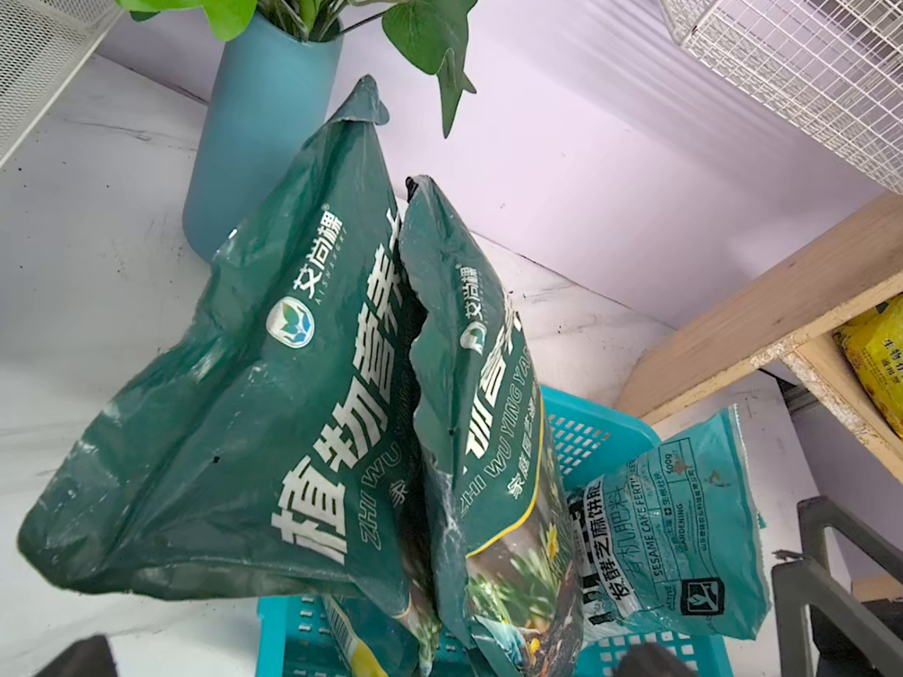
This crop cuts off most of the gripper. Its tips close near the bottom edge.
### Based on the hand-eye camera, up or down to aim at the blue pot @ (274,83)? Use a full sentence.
For pointing at the blue pot, the required shift in the wrist image is up.

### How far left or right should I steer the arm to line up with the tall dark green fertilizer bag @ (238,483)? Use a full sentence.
The left/right displacement of the tall dark green fertilizer bag @ (238,483) relative to the tool tip is 45 millimetres left.

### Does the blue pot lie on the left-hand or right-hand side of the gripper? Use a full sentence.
Relative to the end effector, the blue pot falls on the left.

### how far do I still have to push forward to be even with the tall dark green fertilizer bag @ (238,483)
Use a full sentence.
In the gripper's forward direction, the gap from the tips to the tall dark green fertilizer bag @ (238,483) measures 74 millimetres.

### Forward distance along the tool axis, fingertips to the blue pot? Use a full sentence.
Counting only the direction the gripper points, the blue pot is ahead of the jaw tips by 332 millimetres.

